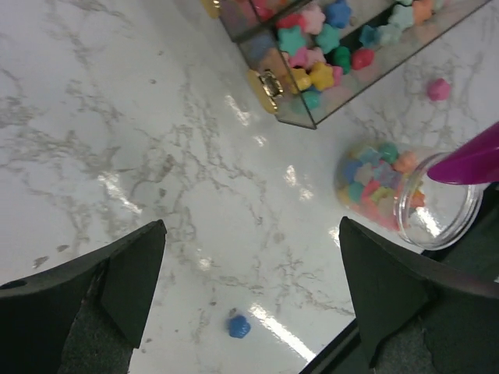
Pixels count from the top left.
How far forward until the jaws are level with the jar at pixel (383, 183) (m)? About 0.099 m.
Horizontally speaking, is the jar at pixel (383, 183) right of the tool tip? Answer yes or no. Yes.
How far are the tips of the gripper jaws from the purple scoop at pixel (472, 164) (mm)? About 186 mm.
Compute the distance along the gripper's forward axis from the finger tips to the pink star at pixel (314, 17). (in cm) About 19.3 cm.
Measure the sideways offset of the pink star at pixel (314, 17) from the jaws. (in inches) Right: 2.1 in.
